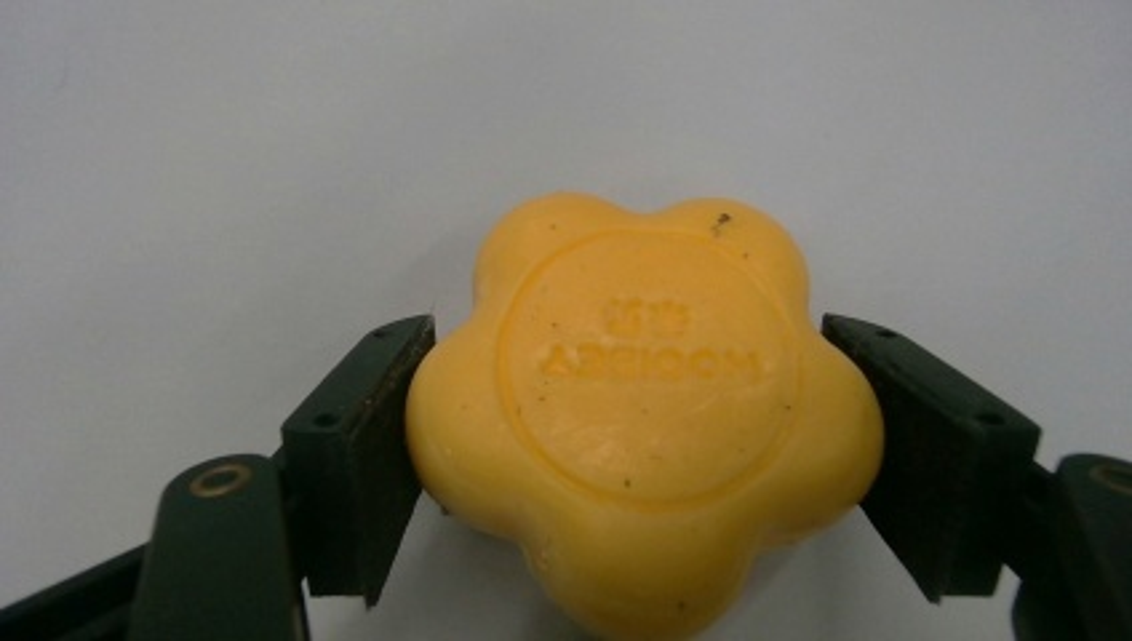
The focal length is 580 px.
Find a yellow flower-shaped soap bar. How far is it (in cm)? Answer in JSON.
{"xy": [647, 420], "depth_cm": 6.6}
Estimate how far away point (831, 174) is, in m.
0.126
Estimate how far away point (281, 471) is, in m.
0.067
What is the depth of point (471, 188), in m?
0.127
